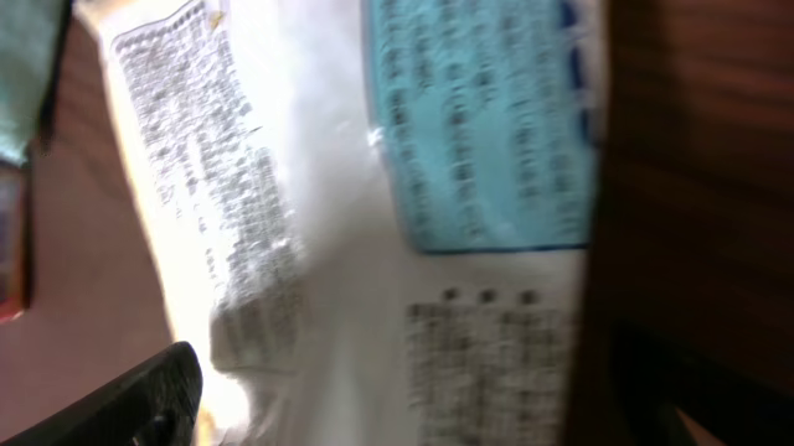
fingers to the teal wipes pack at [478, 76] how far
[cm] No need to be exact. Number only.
7
